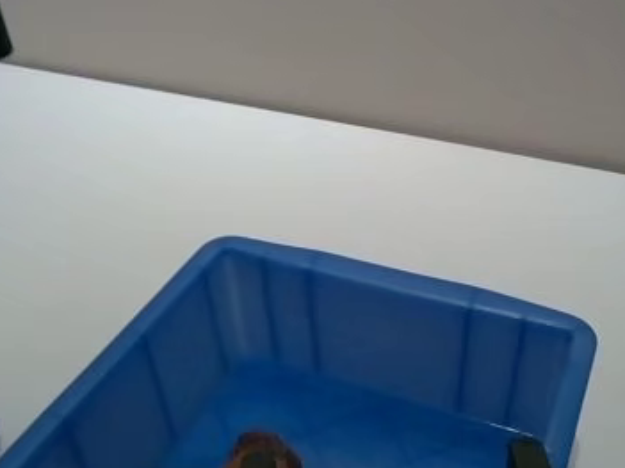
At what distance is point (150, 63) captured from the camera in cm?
63.2

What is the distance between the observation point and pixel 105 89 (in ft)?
2.09

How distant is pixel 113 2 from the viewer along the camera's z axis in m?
0.61

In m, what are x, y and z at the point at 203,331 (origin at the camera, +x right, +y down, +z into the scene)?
(-0.050, 0.046, 0.327)

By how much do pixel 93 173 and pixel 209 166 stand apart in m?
0.08

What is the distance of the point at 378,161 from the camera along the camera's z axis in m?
0.52

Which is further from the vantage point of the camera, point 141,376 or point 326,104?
point 326,104

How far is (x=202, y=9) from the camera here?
1.905 feet

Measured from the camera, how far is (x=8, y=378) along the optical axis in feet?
1.23

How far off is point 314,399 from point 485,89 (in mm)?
285

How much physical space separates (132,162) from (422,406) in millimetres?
310

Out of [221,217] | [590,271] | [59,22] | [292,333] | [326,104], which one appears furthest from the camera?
[59,22]

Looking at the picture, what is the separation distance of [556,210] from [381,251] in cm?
12.4

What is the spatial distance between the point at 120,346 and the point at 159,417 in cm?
4.3

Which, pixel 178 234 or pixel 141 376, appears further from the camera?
pixel 178 234

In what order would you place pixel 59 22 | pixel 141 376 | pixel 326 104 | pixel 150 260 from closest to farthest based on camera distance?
1. pixel 141 376
2. pixel 150 260
3. pixel 326 104
4. pixel 59 22

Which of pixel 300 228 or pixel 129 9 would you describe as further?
pixel 129 9

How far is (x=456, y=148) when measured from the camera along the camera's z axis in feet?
1.74

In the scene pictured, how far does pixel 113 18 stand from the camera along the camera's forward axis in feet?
2.04

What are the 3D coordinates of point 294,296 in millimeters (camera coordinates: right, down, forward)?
(-8, 29, 326)

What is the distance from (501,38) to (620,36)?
79mm

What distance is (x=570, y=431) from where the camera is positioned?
0.758 ft

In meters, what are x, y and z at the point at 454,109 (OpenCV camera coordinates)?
(0.108, -0.094, 0.533)
